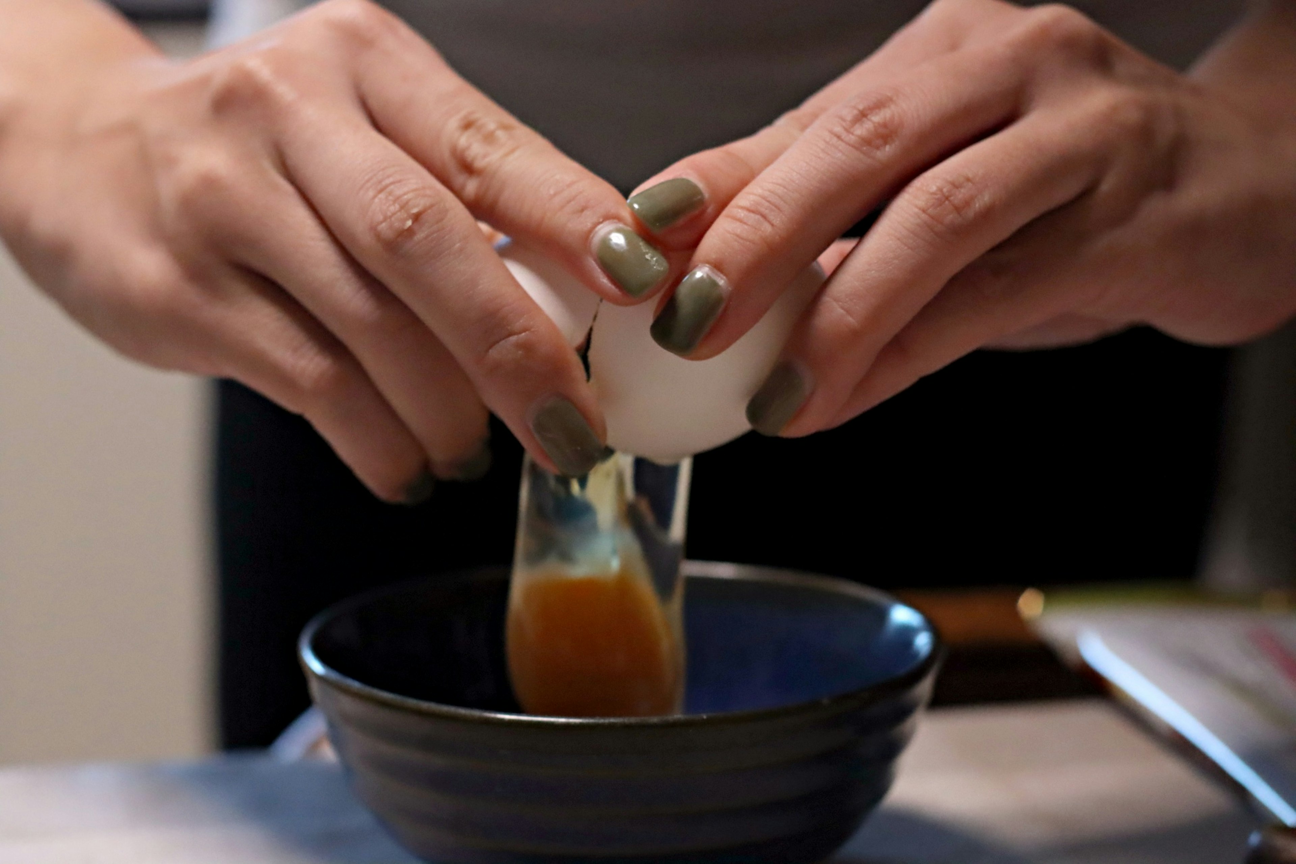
is the camera less than 20 cm away from the egg at (655, 375)
Return JSON. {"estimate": false}
Taking depth into account, what's the distance between the surface at (843, 204) and the egg at (655, 375) (centimeters)? A rough figure will do. Return JSON. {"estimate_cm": 5}
Quick check: how far is the dark bowl rim at (655, 722) from the surface at (781, 252) (centimeters)? A rough figure will do. Return JSON. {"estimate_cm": 9}
the depth at the dark bowl rim at (655, 722) (centimeters)? A rough figure will do. Return JSON. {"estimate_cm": 35}
Please estimate how far the surface at (653, 586) lies from the surface at (1067, 75). (Unit: centimeters) A rough figure will do. Return JSON. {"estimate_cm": 14}
What's the z-distance of the surface at (843, 204) from the camera (centimeters)? A rough figure will do. Return JSON. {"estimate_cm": 38}
What's the camera's distance to the surface at (1067, 75) (centimeters)? A rough figure will do. Return JSON. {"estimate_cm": 40}
From where this photo was taken, how far away is the surface at (653, 586) (centimeters)? A rough figure will do. Return JSON. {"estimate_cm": 42}
